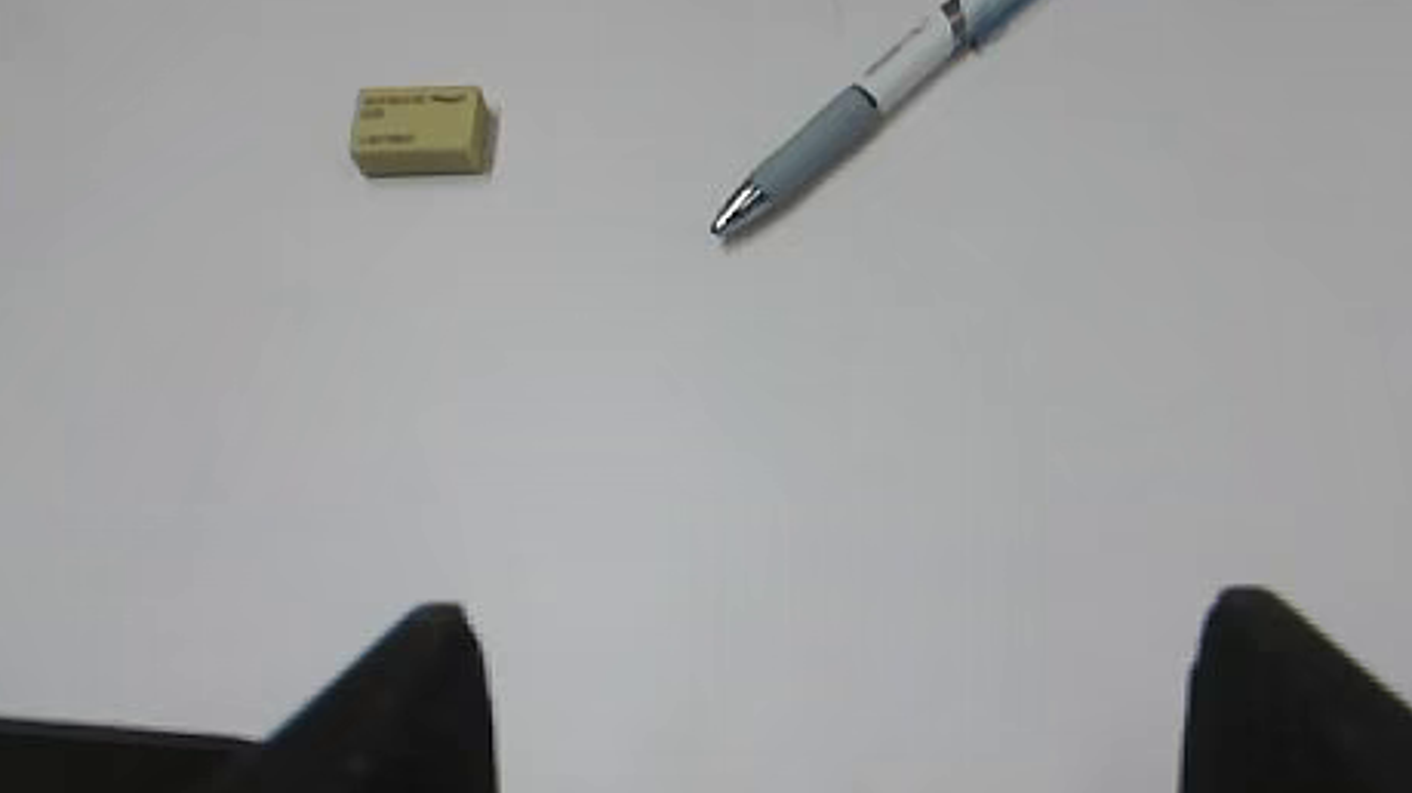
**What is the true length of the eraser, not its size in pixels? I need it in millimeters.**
36

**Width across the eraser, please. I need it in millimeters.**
23

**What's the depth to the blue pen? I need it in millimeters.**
389

